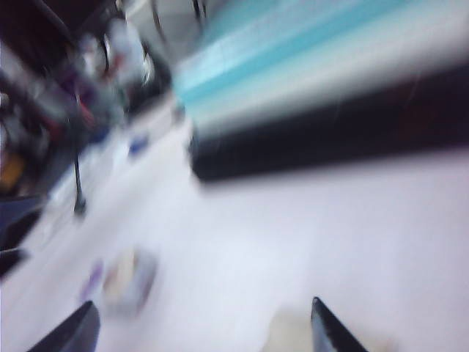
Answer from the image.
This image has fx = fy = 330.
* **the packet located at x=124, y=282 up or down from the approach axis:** Down.
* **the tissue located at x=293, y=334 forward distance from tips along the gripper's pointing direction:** 63mm.
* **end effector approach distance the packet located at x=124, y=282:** 155mm.
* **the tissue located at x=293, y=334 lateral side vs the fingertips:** Right.
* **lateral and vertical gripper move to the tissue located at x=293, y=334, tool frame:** 41mm right and 109mm down.
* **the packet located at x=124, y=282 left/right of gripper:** Left.
